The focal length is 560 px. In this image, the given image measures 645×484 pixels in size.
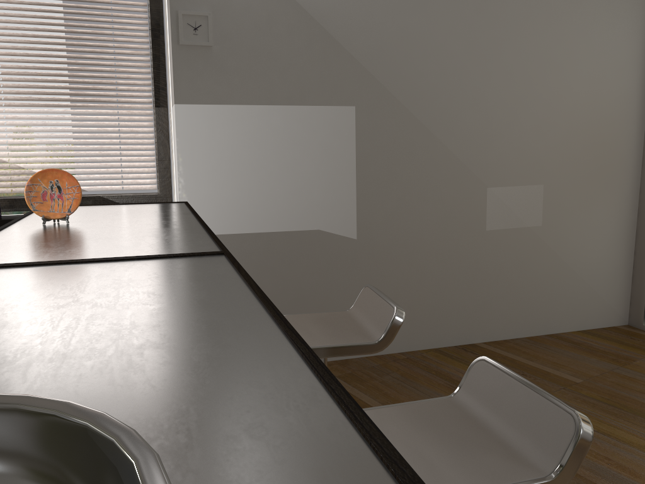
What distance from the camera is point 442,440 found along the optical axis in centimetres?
125

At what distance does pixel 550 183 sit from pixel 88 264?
11.6 ft

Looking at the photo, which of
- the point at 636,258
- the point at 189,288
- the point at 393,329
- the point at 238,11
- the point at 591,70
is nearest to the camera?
the point at 189,288

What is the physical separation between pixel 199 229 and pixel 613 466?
2076mm

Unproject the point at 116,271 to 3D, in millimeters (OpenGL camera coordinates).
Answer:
(-435, -63, -1179)

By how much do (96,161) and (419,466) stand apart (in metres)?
2.87

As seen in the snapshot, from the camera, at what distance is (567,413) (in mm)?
1150

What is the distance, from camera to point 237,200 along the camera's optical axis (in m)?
3.36

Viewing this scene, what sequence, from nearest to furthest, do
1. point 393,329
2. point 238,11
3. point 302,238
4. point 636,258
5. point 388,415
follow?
point 388,415 < point 393,329 < point 238,11 < point 302,238 < point 636,258

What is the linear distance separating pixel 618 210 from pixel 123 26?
12.1ft

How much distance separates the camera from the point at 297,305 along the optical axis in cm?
358

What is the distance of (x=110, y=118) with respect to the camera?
336cm

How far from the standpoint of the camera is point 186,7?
3.11m

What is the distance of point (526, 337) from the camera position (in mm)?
4151

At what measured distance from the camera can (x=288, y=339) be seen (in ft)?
2.46

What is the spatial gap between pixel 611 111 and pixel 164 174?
3.20m

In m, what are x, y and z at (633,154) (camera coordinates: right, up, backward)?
(2.34, 0.66, -4.20)

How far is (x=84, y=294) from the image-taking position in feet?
3.26

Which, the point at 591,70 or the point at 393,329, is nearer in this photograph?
the point at 393,329

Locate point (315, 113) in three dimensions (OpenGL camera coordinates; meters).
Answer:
(-0.04, 0.79, -3.42)

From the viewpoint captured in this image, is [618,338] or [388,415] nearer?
[388,415]

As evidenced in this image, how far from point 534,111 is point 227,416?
385 centimetres

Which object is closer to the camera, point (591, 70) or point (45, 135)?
point (45, 135)
